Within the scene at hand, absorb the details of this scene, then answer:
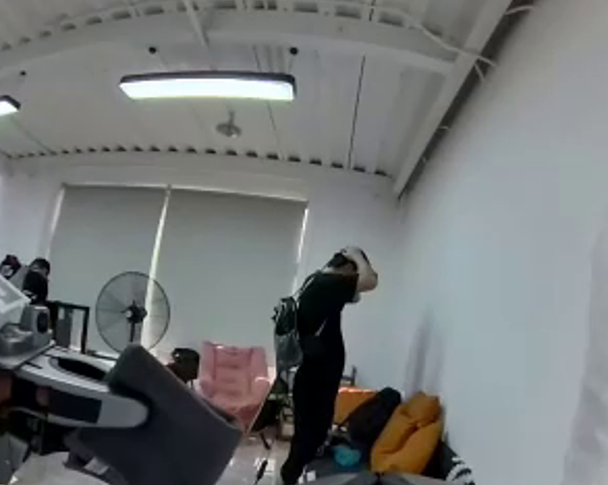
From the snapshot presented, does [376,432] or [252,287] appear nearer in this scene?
[376,432]

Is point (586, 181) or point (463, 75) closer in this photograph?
point (586, 181)

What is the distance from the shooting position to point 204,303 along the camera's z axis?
358.9 centimetres

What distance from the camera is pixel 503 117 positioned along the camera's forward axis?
1.337m

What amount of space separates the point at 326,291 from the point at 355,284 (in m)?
0.167

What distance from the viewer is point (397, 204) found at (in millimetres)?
3475

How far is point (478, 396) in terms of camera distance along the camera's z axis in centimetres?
101.0

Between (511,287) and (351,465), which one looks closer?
(511,287)

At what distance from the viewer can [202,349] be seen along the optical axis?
2940 millimetres

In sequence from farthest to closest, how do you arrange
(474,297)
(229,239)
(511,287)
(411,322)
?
(229,239) → (411,322) → (474,297) → (511,287)

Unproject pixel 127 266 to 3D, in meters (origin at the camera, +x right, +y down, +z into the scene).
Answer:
(-2.151, 0.213, 3.788)

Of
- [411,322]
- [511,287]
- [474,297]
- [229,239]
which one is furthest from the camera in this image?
[229,239]

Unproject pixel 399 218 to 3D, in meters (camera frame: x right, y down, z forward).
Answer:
(1.039, -0.290, 3.418)

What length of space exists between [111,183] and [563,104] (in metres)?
4.587

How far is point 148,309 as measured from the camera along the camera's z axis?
2.997 m

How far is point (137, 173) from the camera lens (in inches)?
156.34

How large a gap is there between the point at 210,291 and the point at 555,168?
3.439 metres

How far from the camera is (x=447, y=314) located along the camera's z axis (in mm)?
1578

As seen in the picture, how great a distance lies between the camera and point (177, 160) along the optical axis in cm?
389.4

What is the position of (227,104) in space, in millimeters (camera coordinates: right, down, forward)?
(-703, -1230, 2869)

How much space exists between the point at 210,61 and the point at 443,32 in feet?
5.228

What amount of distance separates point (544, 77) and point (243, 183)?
3213 millimetres

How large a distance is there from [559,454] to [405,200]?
10.173ft
